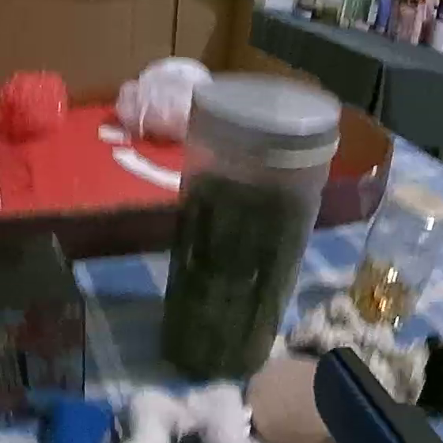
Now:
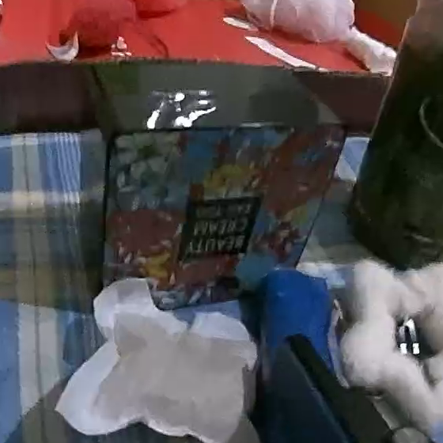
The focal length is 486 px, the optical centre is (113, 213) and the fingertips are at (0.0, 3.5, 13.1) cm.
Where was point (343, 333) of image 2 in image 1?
out of view
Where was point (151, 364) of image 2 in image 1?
out of view
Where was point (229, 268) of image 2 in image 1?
[21, 398]
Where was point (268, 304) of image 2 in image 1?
[51, 425]
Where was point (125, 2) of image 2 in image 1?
out of view
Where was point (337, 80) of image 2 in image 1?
[147, 213]
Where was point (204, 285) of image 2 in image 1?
[5, 410]
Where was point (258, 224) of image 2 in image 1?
[30, 369]
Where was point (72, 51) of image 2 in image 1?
out of view
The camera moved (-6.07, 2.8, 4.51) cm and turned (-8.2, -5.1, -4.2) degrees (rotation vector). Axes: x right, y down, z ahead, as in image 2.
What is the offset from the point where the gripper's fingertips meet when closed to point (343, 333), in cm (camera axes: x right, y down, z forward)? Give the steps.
Same point in image 1: out of view, so can't triangulate
Estimated depth ≈ 13.6 cm
Right of the camera ≈ 7.2 cm
Down from the camera ≈ 3.7 cm
Offset = (right, down, depth) − fingertips = (7.2, 3.7, 13.6) − (0.0, 3.5, 13.1) = (7.2, 0.2, 0.5) cm
Would the fingertips close on that exact spot? no
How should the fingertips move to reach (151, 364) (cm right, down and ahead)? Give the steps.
Same point in image 1: out of view, so can't triangulate
Estimated depth ≈ 12.2 cm
Right of the camera = (x − centre x) × depth / focal length = (151 − 113) × 12.2 / 486 = 1.0 cm
Down from the camera = (y − centre y) × depth / focal length = (364 − 213) × 12.2 / 486 = 3.8 cm
Offset = (right, down, depth) − fingertips = (1.0, 3.8, 12.2) − (0.0, 3.5, 13.1) = (1.0, 0.3, -0.9) cm
Would the fingertips close on that exact spot? yes
